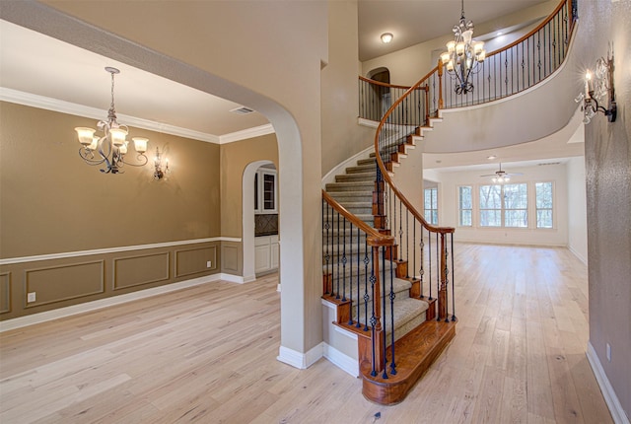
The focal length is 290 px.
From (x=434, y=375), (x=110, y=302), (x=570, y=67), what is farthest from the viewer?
(x=110, y=302)

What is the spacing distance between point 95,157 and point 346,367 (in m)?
4.41

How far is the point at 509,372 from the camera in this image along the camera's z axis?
245 cm

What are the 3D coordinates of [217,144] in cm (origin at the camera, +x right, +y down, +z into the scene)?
(-197, -135, 577)

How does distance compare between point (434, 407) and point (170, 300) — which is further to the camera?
point (170, 300)

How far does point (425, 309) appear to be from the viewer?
299 centimetres

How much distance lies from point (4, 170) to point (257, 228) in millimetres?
3834

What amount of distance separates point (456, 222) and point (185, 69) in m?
11.9

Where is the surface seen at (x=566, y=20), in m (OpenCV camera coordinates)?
(3.67, -2.81, 4.21)

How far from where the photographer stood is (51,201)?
380 cm

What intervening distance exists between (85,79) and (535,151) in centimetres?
742

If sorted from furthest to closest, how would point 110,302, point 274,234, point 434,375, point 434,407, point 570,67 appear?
point 274,234 > point 110,302 > point 570,67 > point 434,375 > point 434,407

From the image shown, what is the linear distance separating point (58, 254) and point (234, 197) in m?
2.71

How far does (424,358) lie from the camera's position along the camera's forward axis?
240cm

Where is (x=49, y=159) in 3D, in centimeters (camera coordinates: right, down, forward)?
(-349, -69, 378)

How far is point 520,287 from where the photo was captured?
4980 mm

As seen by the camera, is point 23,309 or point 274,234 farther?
point 274,234

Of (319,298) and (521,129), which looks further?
(521,129)

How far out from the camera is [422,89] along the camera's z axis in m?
5.74

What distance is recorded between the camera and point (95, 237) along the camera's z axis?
4.20m

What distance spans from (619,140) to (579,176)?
7506 mm

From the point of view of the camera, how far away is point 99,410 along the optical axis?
81.5 inches

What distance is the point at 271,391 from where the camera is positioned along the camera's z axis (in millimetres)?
2242
